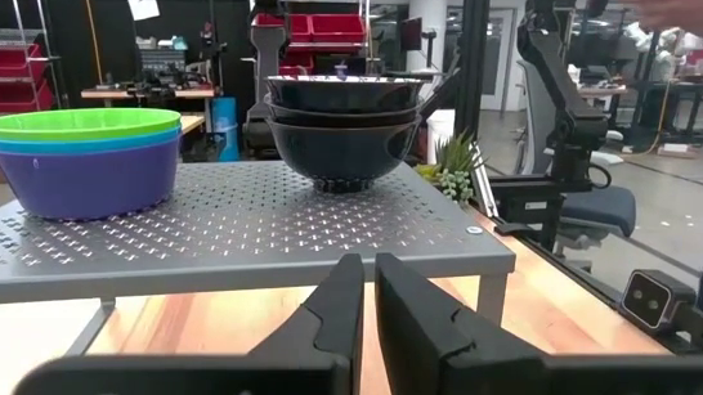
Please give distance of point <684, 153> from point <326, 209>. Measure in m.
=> It comes to 5.959 m.
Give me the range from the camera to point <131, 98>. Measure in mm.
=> Roughly 3404 mm from the viewpoint.
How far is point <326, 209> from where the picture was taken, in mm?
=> The depth is 284 mm.
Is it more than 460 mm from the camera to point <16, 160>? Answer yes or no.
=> no
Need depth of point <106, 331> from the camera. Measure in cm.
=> The camera is 37.9 cm from point <106, 331>.
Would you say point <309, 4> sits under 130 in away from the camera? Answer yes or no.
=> no
